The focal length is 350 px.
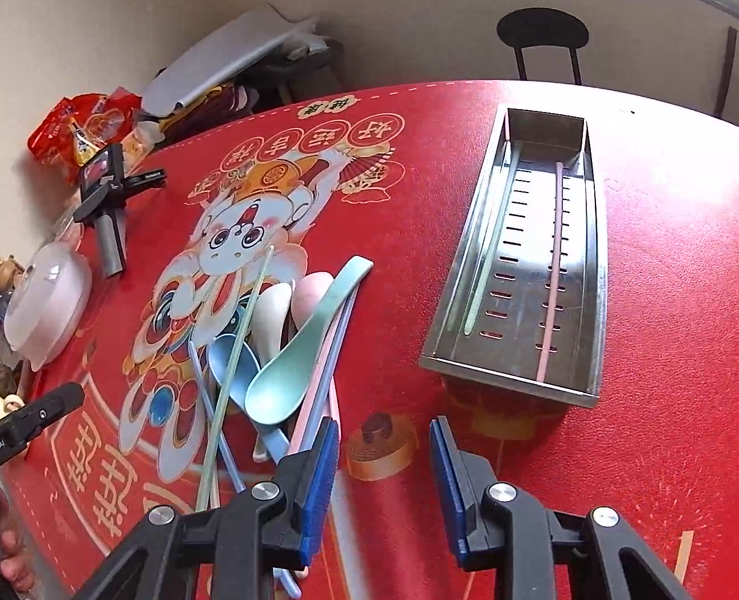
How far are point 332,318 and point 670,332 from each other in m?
0.244

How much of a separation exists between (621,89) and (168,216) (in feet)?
4.451

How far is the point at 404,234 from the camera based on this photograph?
0.293 metres

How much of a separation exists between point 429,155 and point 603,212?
0.197m

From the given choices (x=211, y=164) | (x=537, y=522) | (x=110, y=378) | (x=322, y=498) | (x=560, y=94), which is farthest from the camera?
(x=211, y=164)

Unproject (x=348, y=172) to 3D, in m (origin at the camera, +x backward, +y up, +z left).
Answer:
(-0.368, 0.139, 0.024)

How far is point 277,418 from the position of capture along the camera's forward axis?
20.8cm

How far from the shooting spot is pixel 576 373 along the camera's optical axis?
0.600 ft

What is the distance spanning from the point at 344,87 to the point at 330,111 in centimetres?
81.4

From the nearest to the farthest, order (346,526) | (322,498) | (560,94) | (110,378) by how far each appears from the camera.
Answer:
1. (322,498)
2. (346,526)
3. (110,378)
4. (560,94)

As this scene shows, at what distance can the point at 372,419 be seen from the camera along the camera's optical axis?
21.5 centimetres

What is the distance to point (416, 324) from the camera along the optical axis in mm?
243

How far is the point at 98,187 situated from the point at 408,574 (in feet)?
1.981

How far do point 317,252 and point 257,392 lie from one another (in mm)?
141

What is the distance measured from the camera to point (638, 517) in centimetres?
12.8

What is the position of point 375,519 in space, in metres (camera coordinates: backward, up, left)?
(-0.179, -0.128, -0.003)

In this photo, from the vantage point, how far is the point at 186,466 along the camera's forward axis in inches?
9.19

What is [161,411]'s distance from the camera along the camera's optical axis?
0.270 m

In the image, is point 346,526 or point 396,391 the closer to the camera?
point 346,526

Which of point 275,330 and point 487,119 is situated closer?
point 275,330

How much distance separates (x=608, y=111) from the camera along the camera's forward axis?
325 millimetres

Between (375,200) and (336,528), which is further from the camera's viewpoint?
(375,200)

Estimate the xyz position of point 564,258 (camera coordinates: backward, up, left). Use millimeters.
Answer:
(-235, 34, -145)
